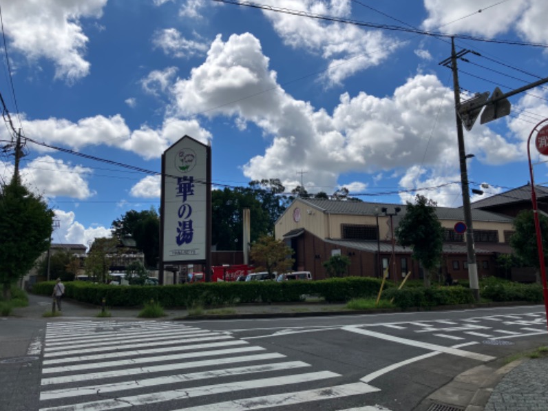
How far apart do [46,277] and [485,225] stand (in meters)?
52.3

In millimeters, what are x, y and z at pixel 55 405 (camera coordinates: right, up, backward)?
(-2891, -2650, -5853)

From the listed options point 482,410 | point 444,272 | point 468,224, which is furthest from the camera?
point 444,272

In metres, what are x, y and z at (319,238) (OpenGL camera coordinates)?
(4.60, -3.33, -44.53)

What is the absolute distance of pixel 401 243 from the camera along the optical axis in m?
25.8

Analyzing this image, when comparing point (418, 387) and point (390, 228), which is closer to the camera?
point (418, 387)

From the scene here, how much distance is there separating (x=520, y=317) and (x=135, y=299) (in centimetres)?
1785

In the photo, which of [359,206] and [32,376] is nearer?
[32,376]

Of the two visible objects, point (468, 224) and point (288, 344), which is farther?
point (468, 224)

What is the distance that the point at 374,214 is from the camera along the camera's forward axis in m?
44.6

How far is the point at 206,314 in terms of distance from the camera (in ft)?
60.5

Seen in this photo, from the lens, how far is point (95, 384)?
22.8ft

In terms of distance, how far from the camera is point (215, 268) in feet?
151

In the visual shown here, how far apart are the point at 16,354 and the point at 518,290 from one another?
24547 mm

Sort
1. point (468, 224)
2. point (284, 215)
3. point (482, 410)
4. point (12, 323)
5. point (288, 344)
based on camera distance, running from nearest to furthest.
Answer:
point (482, 410)
point (288, 344)
point (12, 323)
point (468, 224)
point (284, 215)

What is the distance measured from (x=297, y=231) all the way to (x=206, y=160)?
23.4m

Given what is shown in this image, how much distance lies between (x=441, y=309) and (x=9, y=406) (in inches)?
745

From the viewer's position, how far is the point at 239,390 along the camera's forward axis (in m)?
6.57

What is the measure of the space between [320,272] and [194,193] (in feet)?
70.2

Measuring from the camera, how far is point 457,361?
8.97 meters

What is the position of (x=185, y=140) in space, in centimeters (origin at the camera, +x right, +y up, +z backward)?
(-546, 399, -2732)

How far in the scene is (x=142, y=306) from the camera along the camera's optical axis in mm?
23167

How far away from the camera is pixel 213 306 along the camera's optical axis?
22.9m
